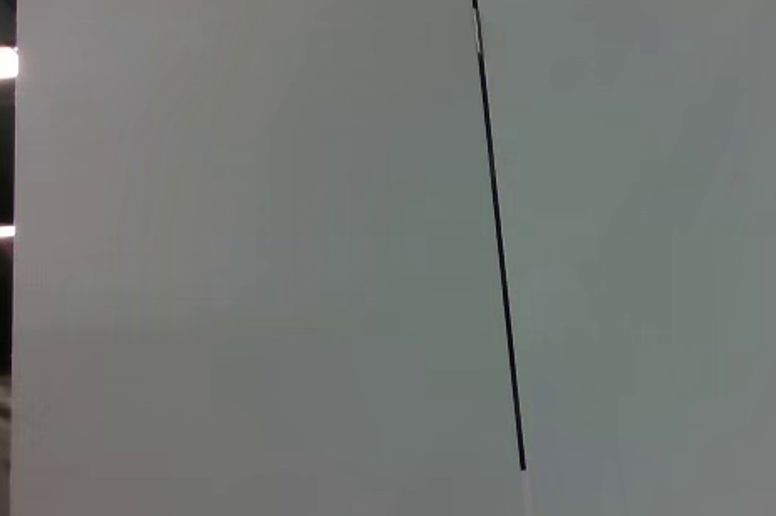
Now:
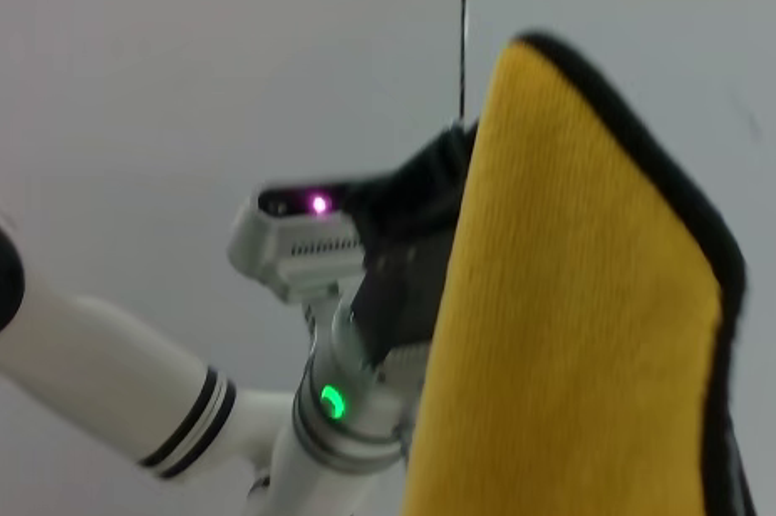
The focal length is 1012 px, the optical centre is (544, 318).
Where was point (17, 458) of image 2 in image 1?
out of view
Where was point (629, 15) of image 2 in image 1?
[696, 448]
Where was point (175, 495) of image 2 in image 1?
out of view
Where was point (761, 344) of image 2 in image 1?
out of view
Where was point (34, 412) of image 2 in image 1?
out of view
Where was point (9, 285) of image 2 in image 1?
out of view
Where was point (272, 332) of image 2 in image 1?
out of view
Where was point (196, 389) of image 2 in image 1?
out of view
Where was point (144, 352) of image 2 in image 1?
out of view
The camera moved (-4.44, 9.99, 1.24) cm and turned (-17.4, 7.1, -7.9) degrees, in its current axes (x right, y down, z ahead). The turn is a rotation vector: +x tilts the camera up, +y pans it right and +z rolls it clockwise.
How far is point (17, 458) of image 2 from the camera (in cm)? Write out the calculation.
Match in image 1: out of view, so can't triangulate
Depth ≈ 72.5 cm
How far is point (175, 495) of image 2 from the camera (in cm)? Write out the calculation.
Match in image 1: out of view, so can't triangulate
Depth ≈ 74.6 cm
